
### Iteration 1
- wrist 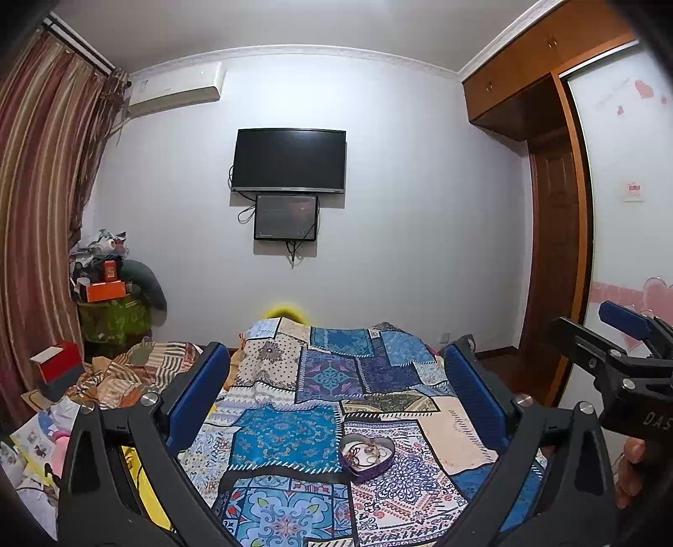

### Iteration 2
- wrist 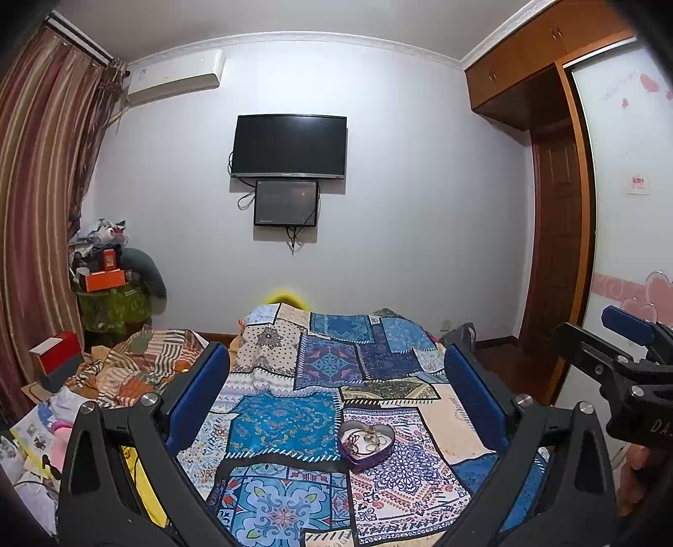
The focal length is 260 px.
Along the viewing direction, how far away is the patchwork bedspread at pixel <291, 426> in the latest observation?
Roughly 0.43 meters.
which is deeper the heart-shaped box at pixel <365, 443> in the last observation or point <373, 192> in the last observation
Point <373, 192> in the last observation.
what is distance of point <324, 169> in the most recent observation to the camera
Roughly 1.55 meters.
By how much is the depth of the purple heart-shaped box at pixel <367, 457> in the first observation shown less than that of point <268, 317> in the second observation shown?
0.54 meters.
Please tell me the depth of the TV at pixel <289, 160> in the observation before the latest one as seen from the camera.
Roughly 1.54 meters.
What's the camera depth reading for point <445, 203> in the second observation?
Roughly 1.74 meters.
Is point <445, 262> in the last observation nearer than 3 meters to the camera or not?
Yes.
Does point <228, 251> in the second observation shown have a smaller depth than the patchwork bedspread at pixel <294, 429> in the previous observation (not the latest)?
No.
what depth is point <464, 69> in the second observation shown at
Roughly 1.55 meters.
